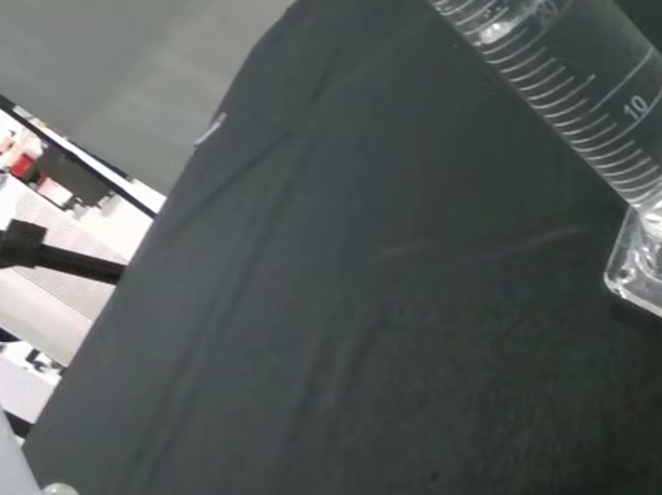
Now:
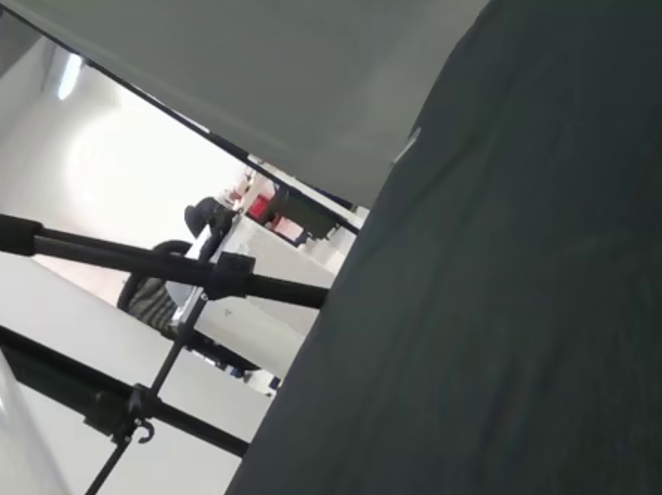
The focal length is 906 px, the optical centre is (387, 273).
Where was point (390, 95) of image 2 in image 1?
[183, 69]
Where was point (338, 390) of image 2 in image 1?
[142, 364]
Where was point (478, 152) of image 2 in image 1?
[289, 148]
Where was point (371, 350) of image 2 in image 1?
[178, 328]
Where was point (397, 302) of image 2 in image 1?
[207, 284]
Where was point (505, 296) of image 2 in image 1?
[318, 287]
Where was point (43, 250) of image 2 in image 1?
out of view
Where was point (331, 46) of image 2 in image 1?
[123, 11]
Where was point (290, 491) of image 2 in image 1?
[91, 460]
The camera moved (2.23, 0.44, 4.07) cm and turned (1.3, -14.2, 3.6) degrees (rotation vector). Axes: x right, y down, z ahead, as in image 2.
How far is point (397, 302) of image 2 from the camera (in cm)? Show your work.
Match in image 1: (207, 284)
Lens distortion: small
Corrected for the turn = (207, 284) rotated by (-1.3, 14.2, -3.6) degrees = (435, 308)
Disparity in x = 435 - 397 = 38 px
Pixels from centre = 435 - 387 = 48 px
Depth = (focal length * move right - pixels from centre * move ahead) / disparity = (906 * 2.23 - 48 * 4.07) / 38 = (2020.38 - 195.36) / 38 = 1825.02 / 38 = 48.0 cm
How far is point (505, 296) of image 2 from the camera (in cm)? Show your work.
Match in image 1: (318, 287)
Lens distortion: small
Corrected for the turn = (318, 287) rotated by (-1.3, 14.2, -3.6) degrees = (546, 305)
Disparity in x = 546 - 505 = 41 px
Pixels from centre = 546 - 387 = 159 px
Depth = (focal length * move right - pixels from centre * move ahead) / disparity = (906 * 2.23 - 159 * 4.07) / 41 = (2020.38 - 647.13) / 41 = 1373.25 / 41 = 33.5 cm
